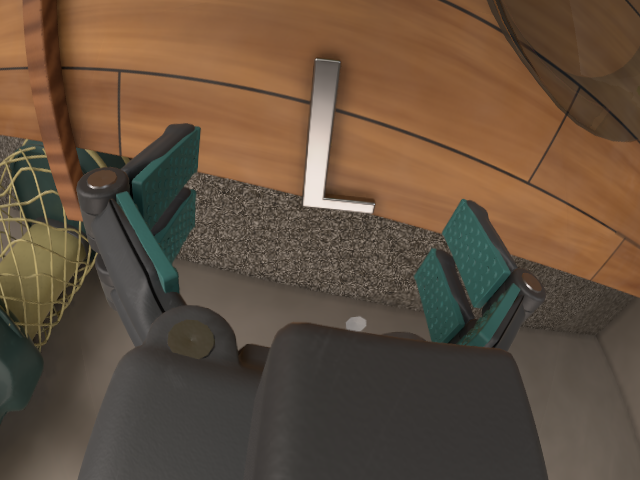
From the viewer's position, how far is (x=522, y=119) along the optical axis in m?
0.178

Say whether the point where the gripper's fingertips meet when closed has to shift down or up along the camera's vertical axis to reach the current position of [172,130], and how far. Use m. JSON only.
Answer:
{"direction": "up", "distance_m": 0.027}

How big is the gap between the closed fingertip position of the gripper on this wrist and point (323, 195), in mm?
85

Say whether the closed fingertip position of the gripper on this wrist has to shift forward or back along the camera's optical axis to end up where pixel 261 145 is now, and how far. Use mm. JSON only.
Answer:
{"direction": "forward", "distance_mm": 68}

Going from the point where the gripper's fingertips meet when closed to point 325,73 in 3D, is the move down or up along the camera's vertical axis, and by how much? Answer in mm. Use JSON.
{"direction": "up", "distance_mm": 83}

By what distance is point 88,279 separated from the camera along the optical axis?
41.18 inches

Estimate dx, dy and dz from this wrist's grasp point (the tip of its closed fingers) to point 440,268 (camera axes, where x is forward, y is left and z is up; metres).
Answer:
(0.000, -0.053, -0.026)

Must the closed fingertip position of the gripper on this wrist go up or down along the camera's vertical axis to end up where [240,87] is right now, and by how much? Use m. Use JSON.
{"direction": "up", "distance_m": 0.083}

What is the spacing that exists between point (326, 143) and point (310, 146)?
0.034 ft

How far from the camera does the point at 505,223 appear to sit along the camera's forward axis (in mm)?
235

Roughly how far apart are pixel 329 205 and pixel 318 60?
10.1 centimetres

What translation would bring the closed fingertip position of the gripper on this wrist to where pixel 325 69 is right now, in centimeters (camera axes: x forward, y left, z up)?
(2.7, -0.2, 8.5)

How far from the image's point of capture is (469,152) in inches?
7.81

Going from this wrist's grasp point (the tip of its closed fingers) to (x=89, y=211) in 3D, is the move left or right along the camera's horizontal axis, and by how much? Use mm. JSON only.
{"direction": "left", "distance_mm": 63}

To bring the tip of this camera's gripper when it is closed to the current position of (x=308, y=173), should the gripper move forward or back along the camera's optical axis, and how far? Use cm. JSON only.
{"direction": "forward", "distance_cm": 7.2}

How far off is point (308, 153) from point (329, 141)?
0.016 metres

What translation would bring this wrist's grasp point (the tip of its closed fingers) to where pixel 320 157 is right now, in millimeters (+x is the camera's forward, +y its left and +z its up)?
(64, 1, 41)

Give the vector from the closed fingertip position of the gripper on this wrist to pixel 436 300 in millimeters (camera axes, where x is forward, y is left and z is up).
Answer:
(-5, -50, -40)

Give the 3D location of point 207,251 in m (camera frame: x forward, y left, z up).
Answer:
(1.250, 0.467, -0.048)

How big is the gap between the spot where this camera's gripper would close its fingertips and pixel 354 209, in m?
0.092
